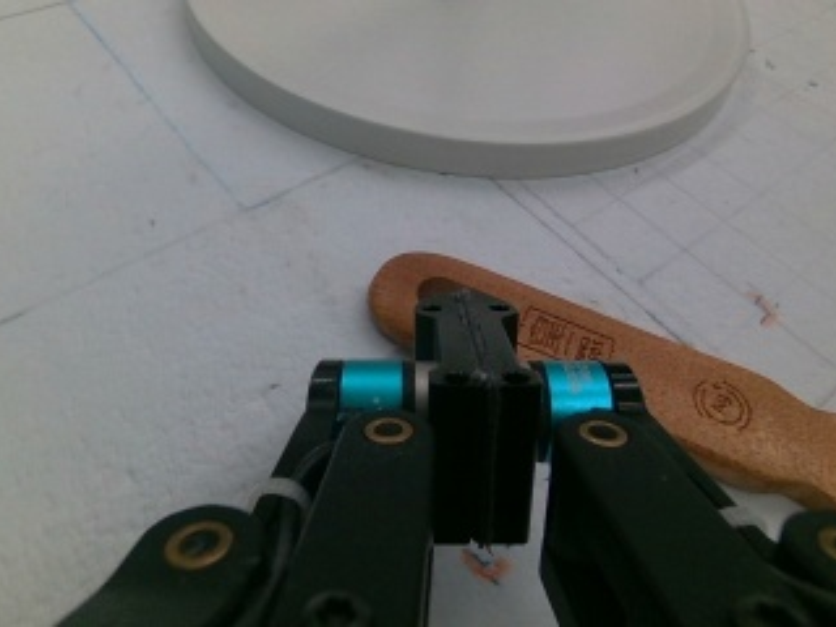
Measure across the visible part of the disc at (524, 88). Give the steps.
Actual size ≈ 15.4 cm
Edge pixels: (236, 88), (727, 88)
Size in pixels = 727 − 236 = 491 px
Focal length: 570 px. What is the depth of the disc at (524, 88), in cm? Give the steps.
Distance = focal length × actual size / size in pixels = 570 × 15.4 / 491 = 17.9 cm
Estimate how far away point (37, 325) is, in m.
0.124
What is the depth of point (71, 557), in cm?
9.8
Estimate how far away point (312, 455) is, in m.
0.063
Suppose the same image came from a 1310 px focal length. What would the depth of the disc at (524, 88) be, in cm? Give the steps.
Distance = focal length × actual size / size in pixels = 1310 × 15.4 / 491 = 41.1 cm
